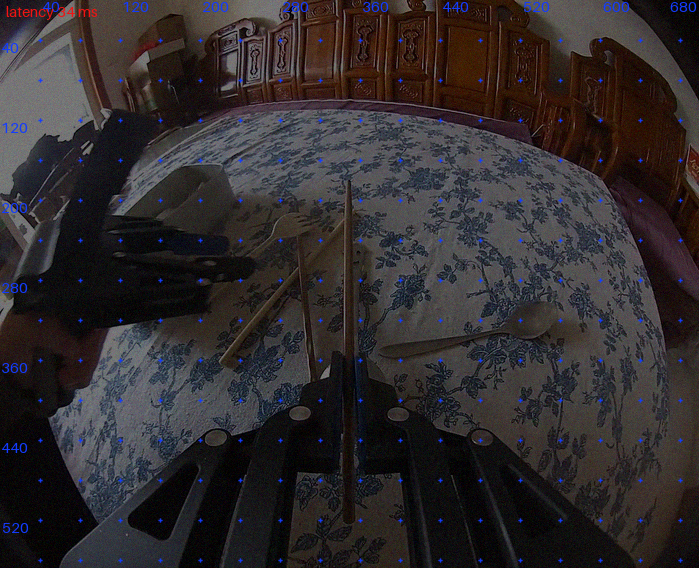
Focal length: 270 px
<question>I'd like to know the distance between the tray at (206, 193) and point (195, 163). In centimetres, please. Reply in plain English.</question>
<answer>The Euclidean distance from the tray at (206, 193) to point (195, 163) measures 28.3 centimetres.</answer>
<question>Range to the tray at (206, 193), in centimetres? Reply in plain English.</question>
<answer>The distance between the lens and the tray at (206, 193) is 25.3 centimetres.</answer>
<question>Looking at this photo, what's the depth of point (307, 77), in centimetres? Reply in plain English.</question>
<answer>Looking through the camera, point (307, 77) is about 103.4 centimetres away.</answer>
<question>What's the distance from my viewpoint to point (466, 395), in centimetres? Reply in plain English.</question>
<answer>The camera is separated from point (466, 395) by 15.4 centimetres.</answer>
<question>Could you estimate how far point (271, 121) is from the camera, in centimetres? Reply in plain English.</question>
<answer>The camera sees point (271, 121) at a depth of 53.9 centimetres.</answer>
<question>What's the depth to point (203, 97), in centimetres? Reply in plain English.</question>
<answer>Point (203, 97) appears at a camera distance of 132.4 centimetres.</answer>
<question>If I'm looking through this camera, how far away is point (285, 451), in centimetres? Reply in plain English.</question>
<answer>Seen from the camera, point (285, 451) lies at a depth of 6.1 centimetres.</answer>
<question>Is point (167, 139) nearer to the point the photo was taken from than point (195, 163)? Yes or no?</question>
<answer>No</answer>
